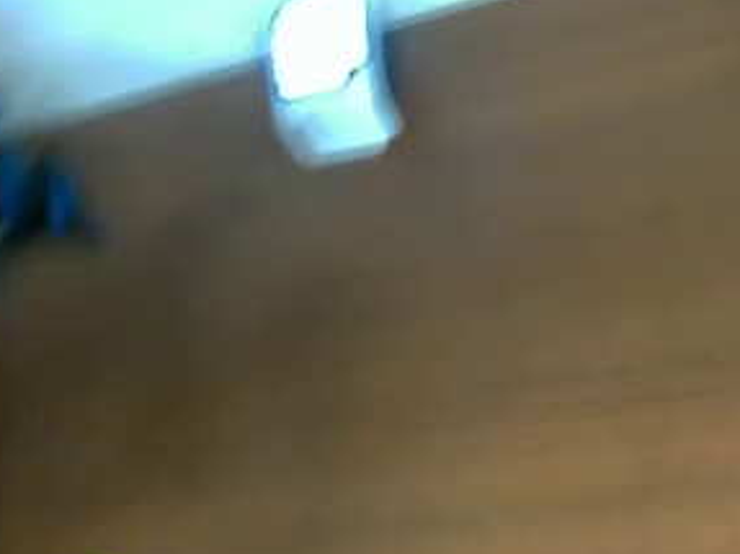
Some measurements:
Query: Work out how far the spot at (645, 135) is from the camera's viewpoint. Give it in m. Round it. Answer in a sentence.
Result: The depth at the spot at (645, 135) is 0.64 m.
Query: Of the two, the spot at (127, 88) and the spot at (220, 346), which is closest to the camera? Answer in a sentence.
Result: Between the spot at (127, 88) and the spot at (220, 346), the one more in the foreground is the spot at (220, 346).
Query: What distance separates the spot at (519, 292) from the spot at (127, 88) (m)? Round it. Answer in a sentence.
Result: The 3D distance between the spot at (519, 292) and the spot at (127, 88) comes to 0.46 m.
